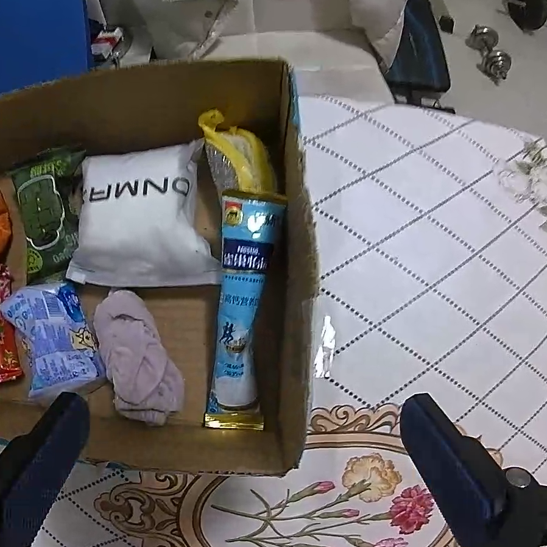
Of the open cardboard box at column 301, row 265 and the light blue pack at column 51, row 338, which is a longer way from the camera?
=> The light blue pack
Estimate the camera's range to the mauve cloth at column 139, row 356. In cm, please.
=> 25.0 centimetres
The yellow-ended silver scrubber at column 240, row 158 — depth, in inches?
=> 10.2 inches
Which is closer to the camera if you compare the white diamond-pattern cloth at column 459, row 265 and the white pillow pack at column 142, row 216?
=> The white pillow pack
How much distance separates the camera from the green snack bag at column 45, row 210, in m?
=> 0.273 metres
